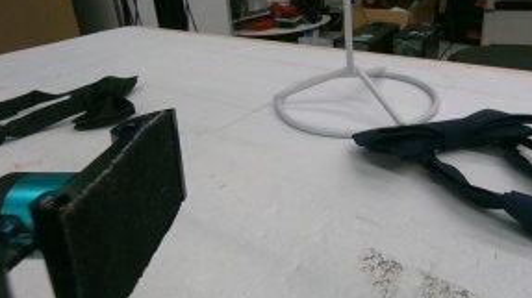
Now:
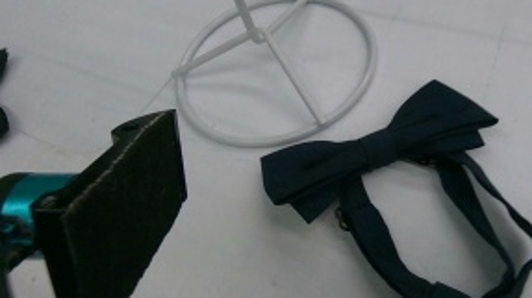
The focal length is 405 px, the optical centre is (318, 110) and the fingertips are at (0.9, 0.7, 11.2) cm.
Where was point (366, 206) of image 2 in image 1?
[445, 164]
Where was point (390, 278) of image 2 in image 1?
[471, 195]
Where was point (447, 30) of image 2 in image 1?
[494, 94]
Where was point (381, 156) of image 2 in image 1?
[456, 134]
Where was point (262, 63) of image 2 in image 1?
[345, 100]
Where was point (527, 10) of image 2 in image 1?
out of view
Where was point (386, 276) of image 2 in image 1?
[467, 197]
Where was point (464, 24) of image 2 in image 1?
[506, 92]
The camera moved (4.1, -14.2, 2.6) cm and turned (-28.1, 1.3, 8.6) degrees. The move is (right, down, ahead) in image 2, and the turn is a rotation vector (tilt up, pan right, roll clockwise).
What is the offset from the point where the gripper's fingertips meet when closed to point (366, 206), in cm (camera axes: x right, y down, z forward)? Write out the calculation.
Same point in image 1: (445, 164)
Lens distortion: small
Corrected for the turn = (445, 164) rotated by (28.1, -1.3, -8.6) degrees = (435, -61)
Disparity in y = -61 − 206 = -267 px
Pixels from centre = -61 − 110 = -171 px
Depth = (focal length × move down − pixels from centre × move ahead) / disparity = (405 × (-14.2) − (-171) × 2.6) / (-267) = (-5751 − (-444.6)) / (-267) = -5306.4 / (-267) = 19.9 cm
Right of the camera = (x − centre x) × depth / focal length = (366 − 318) × 19.9 / 405 = 2.4 cm
Down from the camera = (y − centre y) × depth / focal length = (206 − 110) × 19.9 / 405 = 4.7 cm
Offset = (right, down, depth) − fingertips = (2.4, 4.7, 19.9) − (0.9, 0.7, 11.2) = (1.5, 4.0, 8.7) cm
Between the fingers? no
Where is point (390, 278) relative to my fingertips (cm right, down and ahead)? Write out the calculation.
Same point in image 1: (471, 195)
Lens distortion: small
Corrected for the turn = (471, 195) rotated by (28.1, -1.3, -8.6) degrees = (461, -32)
Disparity in y = -32 − 278 = -310 px
Pixels from centre = -32 − 110 = -142 px
Depth = (focal length × move down − pixels from centre × move ahead) / disparity = (405 × (-14.2) − (-142) × 2.6) / (-310) = (-5751 − (-369.2)) / (-310) = -5381.8 / (-310) = 17.4 cm
Right of the camera = (x − centre x) × depth / focal length = (390 − 318) × 17.4 / 405 = 3.1 cm
Down from the camera = (y − centre y) × depth / focal length = (278 − 110) × 17.4 / 405 = 7.2 cm
Offset = (right, down, depth) − fingertips = (3.1, 7.2, 17.4) − (0.9, 0.7, 11.2) = (2.2, 6.5, 6.2) cm
Between the fingers? no
